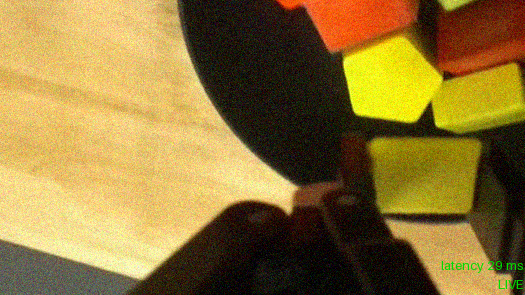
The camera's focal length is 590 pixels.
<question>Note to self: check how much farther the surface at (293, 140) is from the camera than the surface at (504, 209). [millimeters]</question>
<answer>Something like 121 mm.</answer>
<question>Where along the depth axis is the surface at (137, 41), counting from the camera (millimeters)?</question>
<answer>307 mm, roughly.</answer>
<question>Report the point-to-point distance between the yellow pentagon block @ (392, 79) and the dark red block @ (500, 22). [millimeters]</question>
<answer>I get 46 mm.</answer>
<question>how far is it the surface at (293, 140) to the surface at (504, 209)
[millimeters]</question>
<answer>129 mm</answer>
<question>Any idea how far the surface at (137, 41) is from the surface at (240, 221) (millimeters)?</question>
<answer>roughly 210 mm</answer>
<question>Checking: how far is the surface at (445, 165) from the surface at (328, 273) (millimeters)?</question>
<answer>Close to 52 mm.</answer>
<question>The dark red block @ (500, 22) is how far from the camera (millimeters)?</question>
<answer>209 mm, roughly.</answer>
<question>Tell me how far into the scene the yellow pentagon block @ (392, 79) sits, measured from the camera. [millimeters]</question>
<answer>I'd say 229 mm.</answer>
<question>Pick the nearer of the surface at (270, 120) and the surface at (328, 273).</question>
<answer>The surface at (328, 273) is closer.</answer>
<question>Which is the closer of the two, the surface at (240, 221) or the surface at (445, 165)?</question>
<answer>That would be the surface at (240, 221).</answer>
